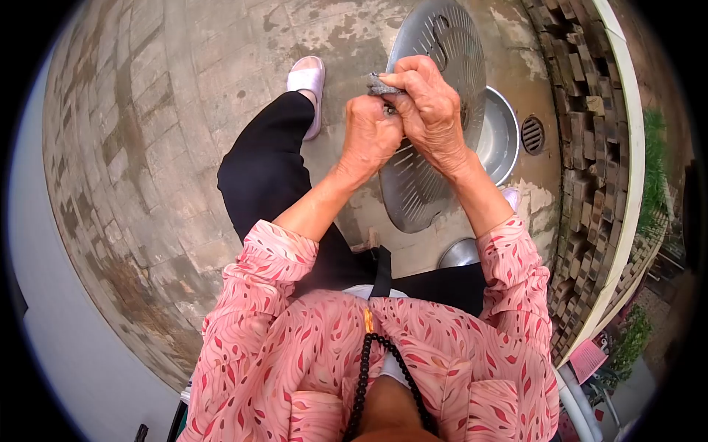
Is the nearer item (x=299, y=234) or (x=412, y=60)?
(x=412, y=60)

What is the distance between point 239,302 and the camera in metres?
0.20

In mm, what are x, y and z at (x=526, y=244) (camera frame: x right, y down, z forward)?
(214, 31, 222)

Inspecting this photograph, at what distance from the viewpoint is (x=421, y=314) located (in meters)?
0.26

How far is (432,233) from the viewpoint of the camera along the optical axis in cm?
74.5

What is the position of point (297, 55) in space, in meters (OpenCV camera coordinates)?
(-0.160, -0.468, 0.503)

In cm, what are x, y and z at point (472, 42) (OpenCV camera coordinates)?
(23.7, -35.6, 30.0)

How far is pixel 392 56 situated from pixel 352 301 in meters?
0.30

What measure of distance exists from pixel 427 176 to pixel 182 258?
96.9cm

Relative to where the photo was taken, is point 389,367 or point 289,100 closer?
point 389,367

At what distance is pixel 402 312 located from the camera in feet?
0.88

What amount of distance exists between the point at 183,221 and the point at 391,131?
837mm

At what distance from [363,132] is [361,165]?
3.4cm

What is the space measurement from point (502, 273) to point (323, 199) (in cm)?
23.0

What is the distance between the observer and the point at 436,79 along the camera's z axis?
173 millimetres

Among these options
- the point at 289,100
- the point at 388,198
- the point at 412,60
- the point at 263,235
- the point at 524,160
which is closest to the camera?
the point at 412,60

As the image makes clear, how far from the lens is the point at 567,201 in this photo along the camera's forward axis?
67.4 cm

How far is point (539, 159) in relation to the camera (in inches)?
26.46

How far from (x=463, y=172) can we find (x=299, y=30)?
0.62 m

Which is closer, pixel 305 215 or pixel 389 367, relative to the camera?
pixel 389 367

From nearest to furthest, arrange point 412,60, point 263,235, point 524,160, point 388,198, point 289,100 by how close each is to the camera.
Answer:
1. point 412,60
2. point 263,235
3. point 388,198
4. point 289,100
5. point 524,160

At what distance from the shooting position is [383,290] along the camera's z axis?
0.36 metres

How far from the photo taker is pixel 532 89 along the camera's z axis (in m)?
0.56
